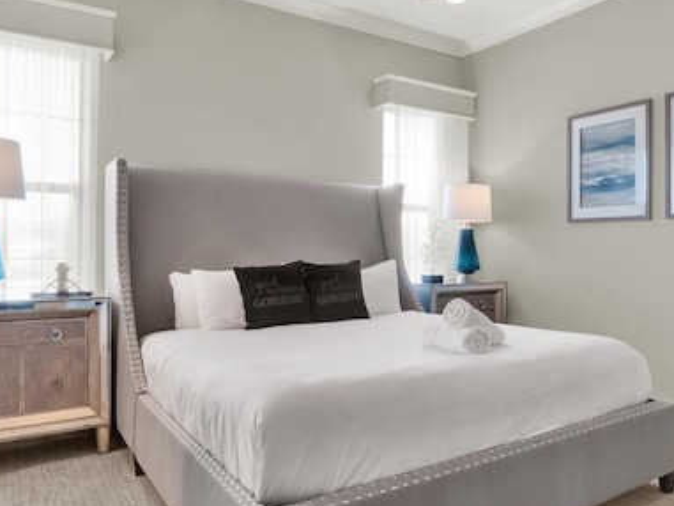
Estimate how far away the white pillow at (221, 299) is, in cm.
321.1
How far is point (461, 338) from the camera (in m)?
2.293
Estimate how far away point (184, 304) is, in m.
3.279
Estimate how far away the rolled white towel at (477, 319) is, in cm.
239.5
